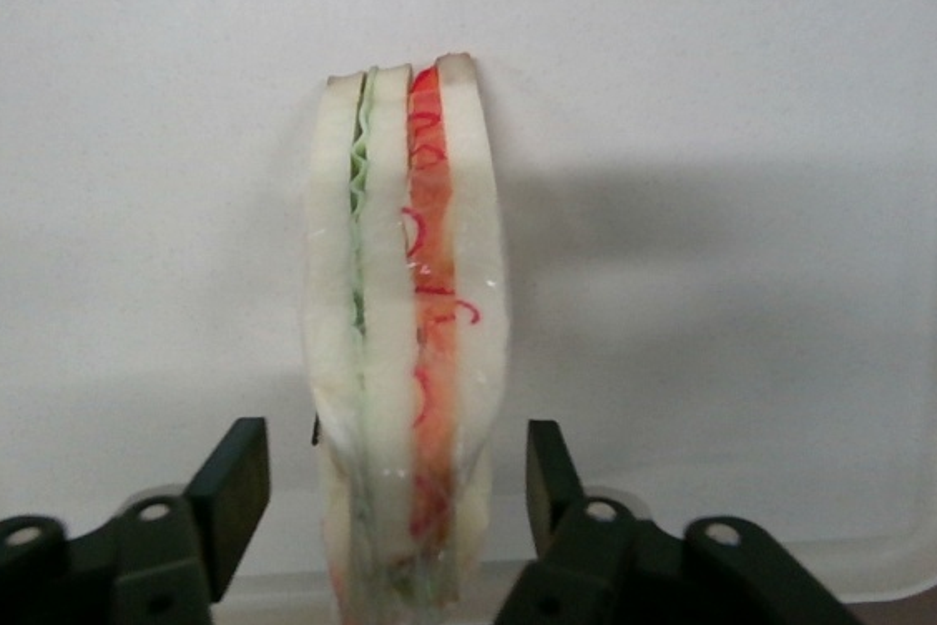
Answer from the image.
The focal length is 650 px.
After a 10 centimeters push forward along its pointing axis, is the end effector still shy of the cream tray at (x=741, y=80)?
No
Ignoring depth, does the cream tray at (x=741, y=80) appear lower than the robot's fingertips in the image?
No.
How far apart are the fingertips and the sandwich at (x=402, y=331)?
3.6 centimeters from the fingertips.
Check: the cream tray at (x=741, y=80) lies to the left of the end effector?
No
